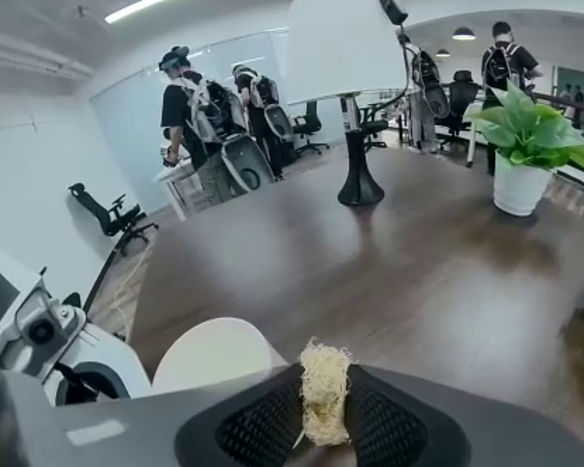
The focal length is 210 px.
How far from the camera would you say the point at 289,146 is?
3.79 metres

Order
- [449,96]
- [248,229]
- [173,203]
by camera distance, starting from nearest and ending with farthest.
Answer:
[248,229] → [173,203] → [449,96]

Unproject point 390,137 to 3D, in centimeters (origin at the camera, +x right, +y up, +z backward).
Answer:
(188.4, 197.7, -382.4)

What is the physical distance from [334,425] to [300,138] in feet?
14.44

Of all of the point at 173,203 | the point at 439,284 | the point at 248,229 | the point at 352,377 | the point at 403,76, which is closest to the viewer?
the point at 352,377

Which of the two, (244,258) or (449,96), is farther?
(449,96)

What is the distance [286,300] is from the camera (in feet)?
0.83

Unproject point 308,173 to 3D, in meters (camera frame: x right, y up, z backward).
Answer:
(0.048, 0.181, -0.637)

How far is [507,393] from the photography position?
0.293ft

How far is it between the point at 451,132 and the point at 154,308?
4.19m

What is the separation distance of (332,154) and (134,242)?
3512 millimetres

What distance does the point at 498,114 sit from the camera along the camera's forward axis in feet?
0.70

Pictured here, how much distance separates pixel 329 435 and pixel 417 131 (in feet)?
12.84

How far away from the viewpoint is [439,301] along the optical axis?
0.610 ft

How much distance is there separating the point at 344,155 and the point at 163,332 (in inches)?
146.89

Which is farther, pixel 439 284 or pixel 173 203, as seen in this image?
pixel 173 203

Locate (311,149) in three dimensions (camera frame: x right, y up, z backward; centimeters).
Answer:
(36.2, 168.8, -419.8)

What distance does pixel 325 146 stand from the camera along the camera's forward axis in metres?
4.16

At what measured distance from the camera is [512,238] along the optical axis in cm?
21.6

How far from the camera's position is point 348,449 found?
0.352ft

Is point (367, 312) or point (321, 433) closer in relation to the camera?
point (321, 433)

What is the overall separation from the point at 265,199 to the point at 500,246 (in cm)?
50.5

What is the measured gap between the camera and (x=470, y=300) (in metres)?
0.17
